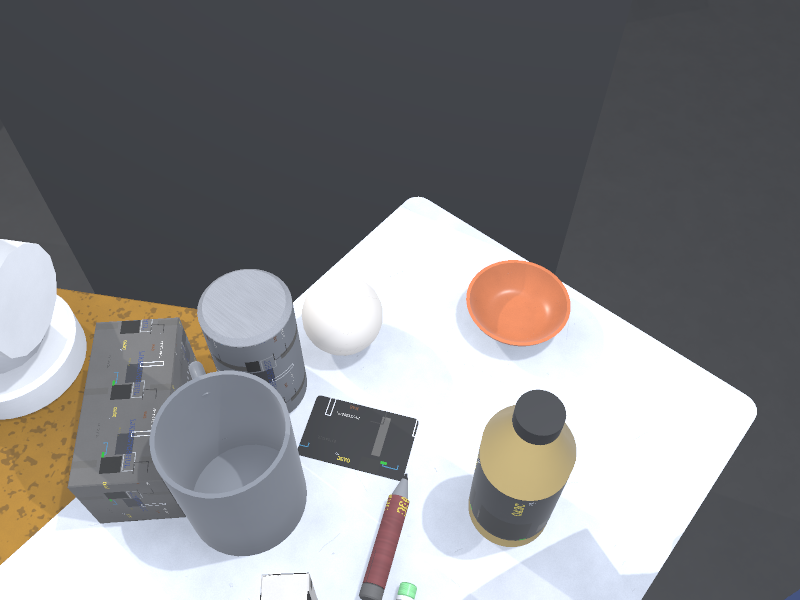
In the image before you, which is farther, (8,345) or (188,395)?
(8,345)

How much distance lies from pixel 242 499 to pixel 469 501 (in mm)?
178

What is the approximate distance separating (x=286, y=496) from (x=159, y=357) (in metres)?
0.14

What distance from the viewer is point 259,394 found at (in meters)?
0.53

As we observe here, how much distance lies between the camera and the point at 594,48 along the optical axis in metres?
0.81

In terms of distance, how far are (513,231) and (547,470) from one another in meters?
0.62

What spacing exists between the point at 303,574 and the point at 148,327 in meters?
0.23

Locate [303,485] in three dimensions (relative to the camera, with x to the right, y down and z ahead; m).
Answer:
(-0.070, 0.135, 0.566)

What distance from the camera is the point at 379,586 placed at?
53.6 centimetres

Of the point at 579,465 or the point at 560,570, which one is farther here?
the point at 579,465

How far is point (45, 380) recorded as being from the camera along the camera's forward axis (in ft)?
2.00

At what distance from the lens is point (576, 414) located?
2.061ft

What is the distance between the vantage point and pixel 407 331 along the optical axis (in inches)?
26.49

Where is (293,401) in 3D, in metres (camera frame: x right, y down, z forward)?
(-0.084, 0.080, 0.614)

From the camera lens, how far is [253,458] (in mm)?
600

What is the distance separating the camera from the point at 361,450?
608mm

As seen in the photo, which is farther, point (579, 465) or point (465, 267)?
point (465, 267)
